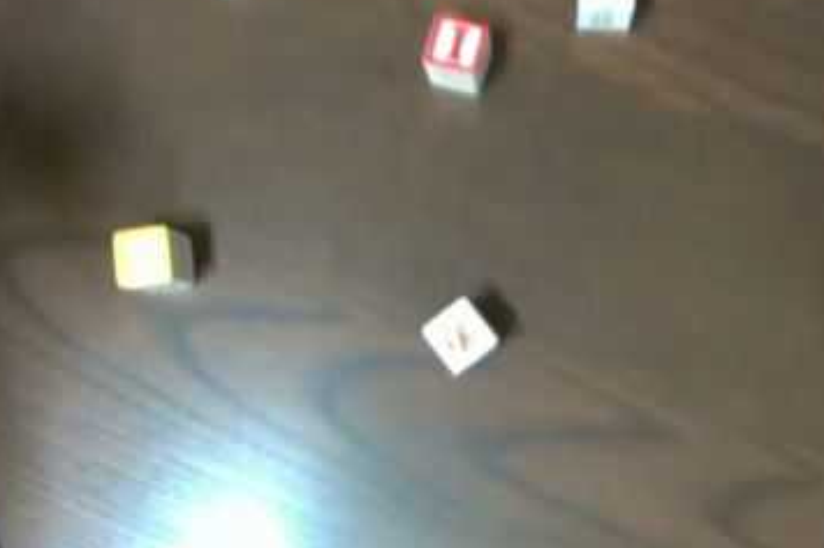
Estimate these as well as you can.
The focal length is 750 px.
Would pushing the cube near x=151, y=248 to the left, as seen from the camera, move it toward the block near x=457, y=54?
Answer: no
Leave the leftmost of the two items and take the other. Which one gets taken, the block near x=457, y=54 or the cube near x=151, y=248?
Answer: the block
